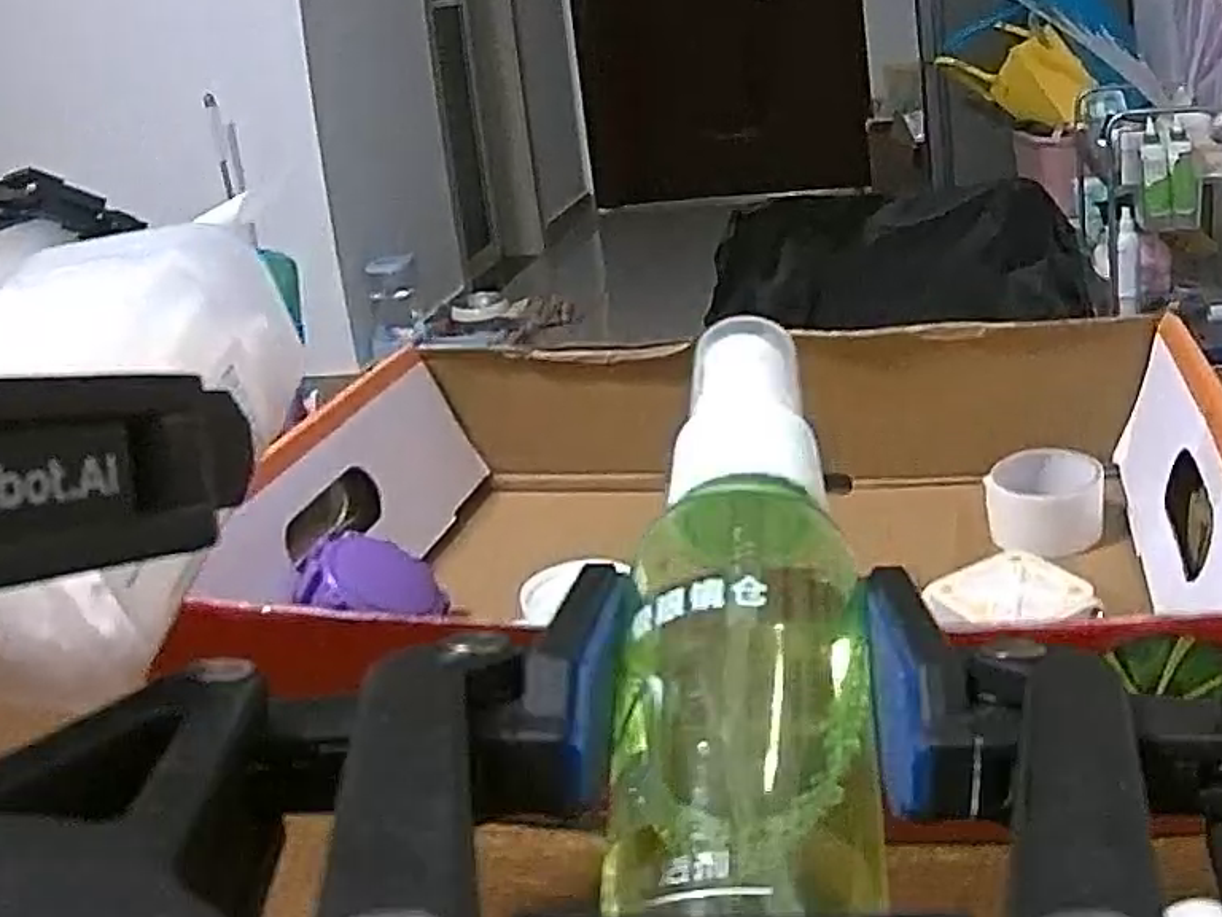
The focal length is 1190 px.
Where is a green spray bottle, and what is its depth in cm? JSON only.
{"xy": [745, 799], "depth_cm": 10.2}
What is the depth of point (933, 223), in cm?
156.1
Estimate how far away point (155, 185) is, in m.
2.72
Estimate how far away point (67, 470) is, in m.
0.09
